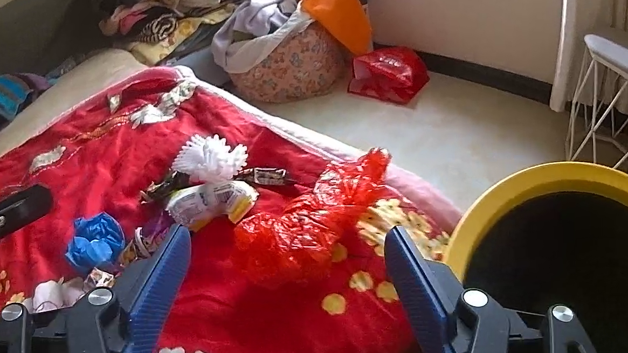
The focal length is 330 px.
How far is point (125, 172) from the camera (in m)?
0.396
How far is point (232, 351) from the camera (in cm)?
19.6
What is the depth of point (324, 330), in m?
0.203
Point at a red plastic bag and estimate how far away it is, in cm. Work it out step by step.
Pixel: (306, 225)
Endpoints: (242, 273), (384, 182)
Apparent size = √((384 - 242)² + (273 - 182)²) = 169 px
Real size ≈ 12.6 cm
Distance from the camera = focal length · real size / apparent size = 330 · 12.6 / 169 = 24.6 cm
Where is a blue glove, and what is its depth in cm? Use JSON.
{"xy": [95, 238], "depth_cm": 29.2}
